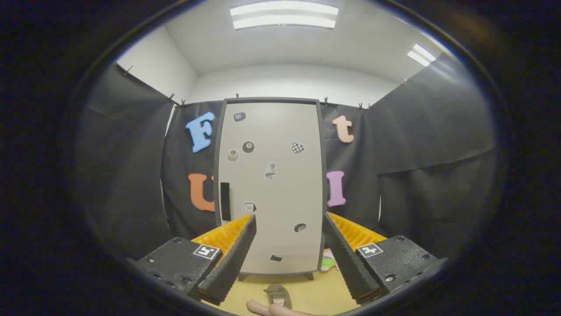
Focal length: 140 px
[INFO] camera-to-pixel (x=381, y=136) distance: 1054 millimeters
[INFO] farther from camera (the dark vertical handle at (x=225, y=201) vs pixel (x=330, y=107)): pixel (x=330, y=107)
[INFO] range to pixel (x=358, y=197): 1070 millimeters
